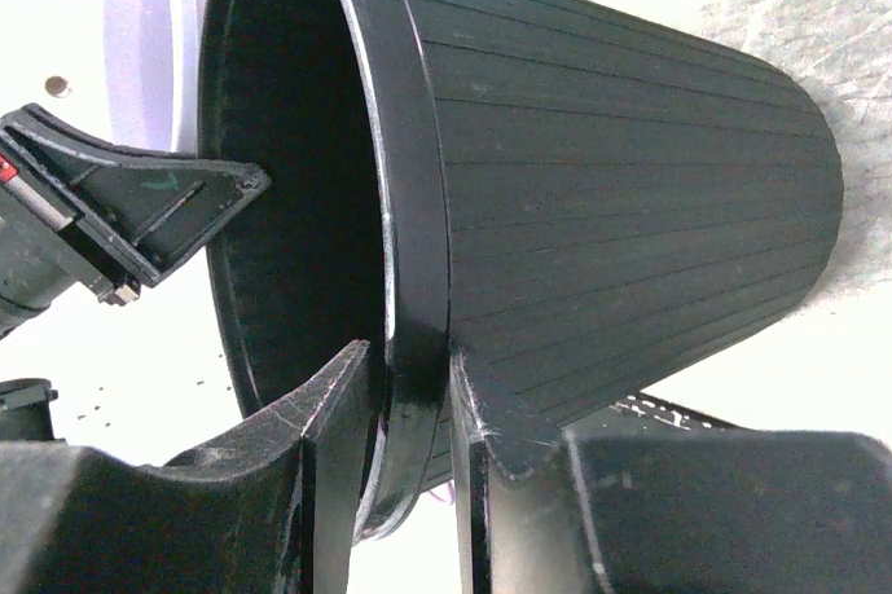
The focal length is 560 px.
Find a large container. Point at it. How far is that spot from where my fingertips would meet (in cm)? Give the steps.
Where the fingertips would meet: pixel (410, 351), depth ≈ 14.9 cm
Large container: pixel (553, 196), depth ≈ 16.1 cm
Ahead = object depth - fingertip depth = 16.1 - 14.9 = 1.2 cm
Right of the fingertips ≈ 4.0 cm
Down from the fingertips ≈ -4.3 cm
Total distance = √(ahead² + right² + down²) = √(1.2² + 4.0² + (-4.3)²) = 6.0 cm
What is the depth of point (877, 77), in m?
0.285
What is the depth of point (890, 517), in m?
0.031
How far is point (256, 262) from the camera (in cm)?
32.0
